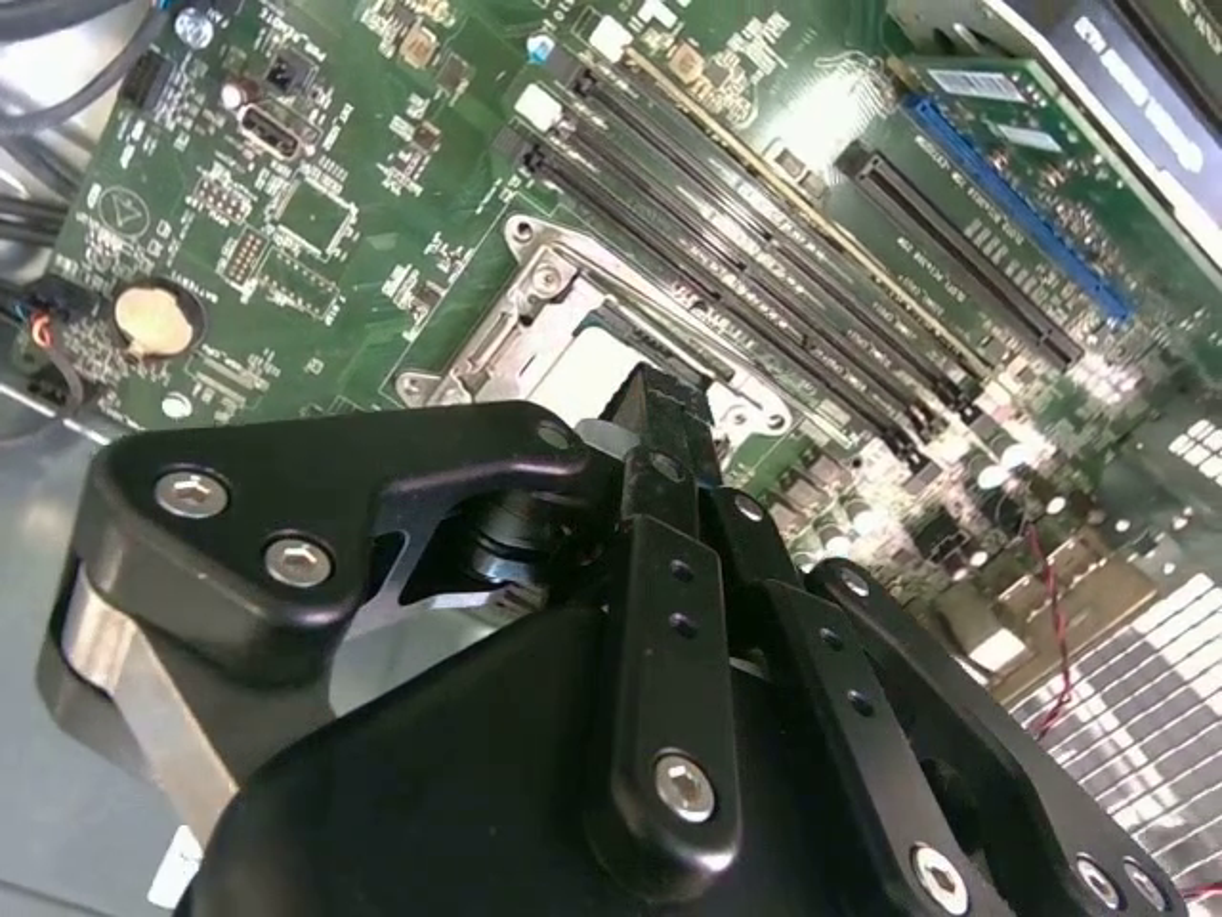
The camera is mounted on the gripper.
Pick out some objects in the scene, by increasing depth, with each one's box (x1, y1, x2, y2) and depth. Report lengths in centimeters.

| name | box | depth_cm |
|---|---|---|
| black memory slot | [838, 143, 1085, 371] | 19.2 |
| green motherboard | [52, 0, 1222, 598] | 21.8 |
| black memory slot | [567, 134, 934, 437] | 22.0 |
| red wire | [1027, 523, 1073, 741] | 23.2 |

